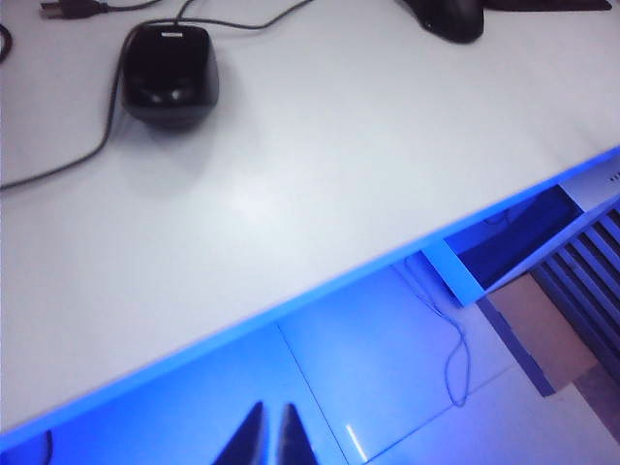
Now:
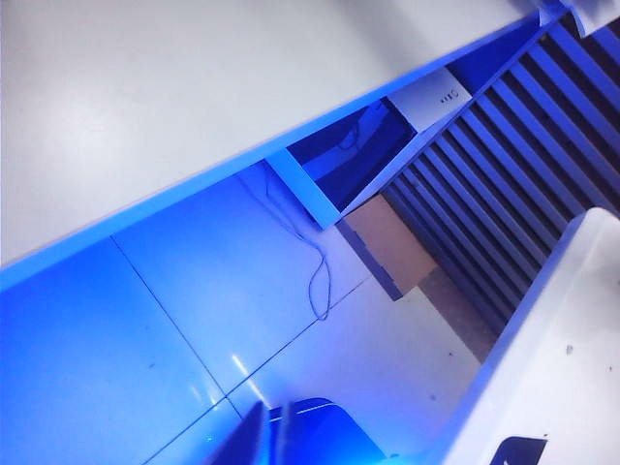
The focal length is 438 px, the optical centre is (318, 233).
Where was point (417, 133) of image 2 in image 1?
[583, 212]
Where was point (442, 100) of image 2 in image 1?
[611, 178]
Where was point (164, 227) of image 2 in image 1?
hidden
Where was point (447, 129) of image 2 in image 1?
[613, 210]
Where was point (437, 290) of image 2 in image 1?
[597, 391]
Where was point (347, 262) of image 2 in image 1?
[488, 344]
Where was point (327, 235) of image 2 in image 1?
[468, 313]
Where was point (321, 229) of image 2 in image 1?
[460, 305]
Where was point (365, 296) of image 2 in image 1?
[508, 387]
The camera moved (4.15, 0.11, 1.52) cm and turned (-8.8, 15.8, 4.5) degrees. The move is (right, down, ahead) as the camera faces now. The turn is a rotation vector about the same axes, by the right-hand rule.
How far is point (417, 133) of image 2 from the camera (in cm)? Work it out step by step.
Match in image 1: (583, 212)
Lens distortion: small
Without the rotation = (583, 212) rotated by (8.8, -15.8, -4.5) degrees = (437, 135)
Disparity in x = 437 - 417 = 20 px
Pixels from centre = 437 - 318 = 119 px
Depth = (focal length × move right - pixels from centre × move ahead) / disparity = (438 × 4.15 - 119 × 1.52) / 20 = (1817.7 - 180.88) / 20 = 1636.82 / 20 = 81.8 cm
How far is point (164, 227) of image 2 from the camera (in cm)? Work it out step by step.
Match in image 1: hidden, so can't triangulate
Depth ≈ 102.9 cm
